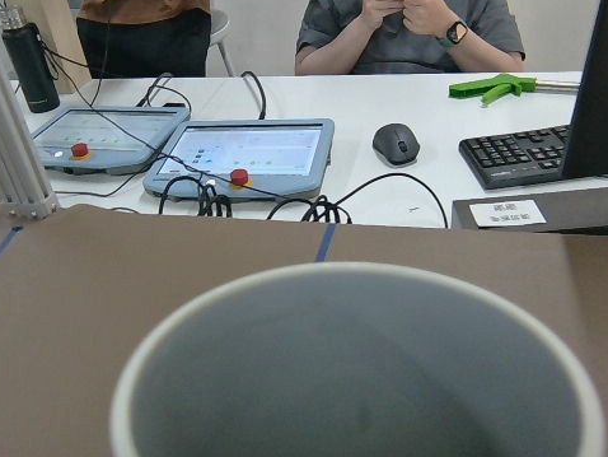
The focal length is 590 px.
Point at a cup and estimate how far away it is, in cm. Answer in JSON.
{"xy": [321, 391], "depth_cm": 15.0}
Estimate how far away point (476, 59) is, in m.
1.335
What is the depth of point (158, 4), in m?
1.625
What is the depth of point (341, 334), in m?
0.145
